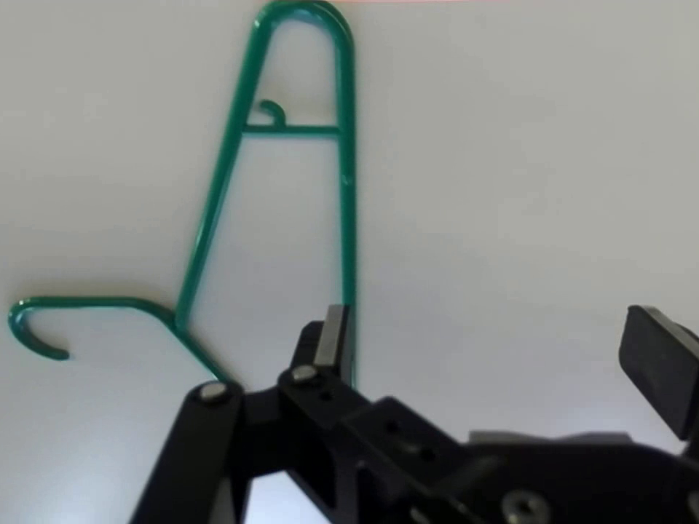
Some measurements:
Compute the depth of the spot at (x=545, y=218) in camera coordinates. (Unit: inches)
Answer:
11.4 inches
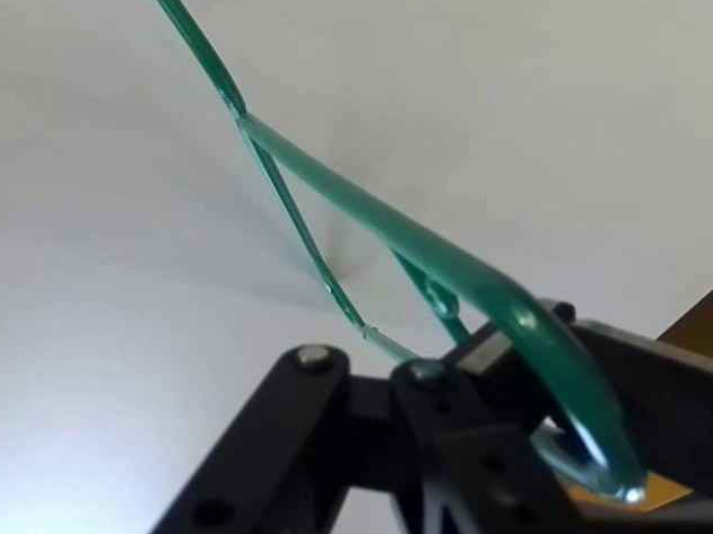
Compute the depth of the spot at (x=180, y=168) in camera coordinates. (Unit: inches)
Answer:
17.4 inches
